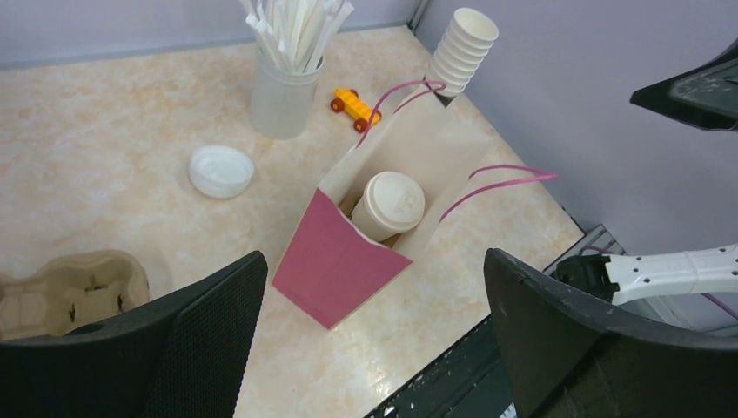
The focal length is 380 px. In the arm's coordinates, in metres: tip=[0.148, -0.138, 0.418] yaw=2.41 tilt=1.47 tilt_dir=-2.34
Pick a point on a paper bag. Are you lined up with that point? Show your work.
Paper bag: pixel (337, 267)
Where the gripper would land if it went straight down: (268, 396)
Gap right in the image ≈ 0.036 m
Gap up in the image ≈ 0.101 m
Image right, in the arm's axes = (cos(yaw), sin(yaw)) = (cos(2.41), sin(2.41)) = (-0.744, 0.668)
Image up, in the arm's axes = (-sin(yaw), cos(yaw)) = (-0.668, -0.744)
Move = gap right * image right + gap up * image up = 0.036 * (-0.744, 0.668) + 0.101 * (-0.668, -0.744) = (-0.094, -0.051) m
New position = tip + move = (0.148, -0.138) + (-0.094, -0.051) = (0.054, -0.189) m
Length of the move = sqrt((-0.094)^2 + (-0.051)^2) = 0.107 m
Lined up (within 0.02 m)? 0.107 >= 0.02, so no
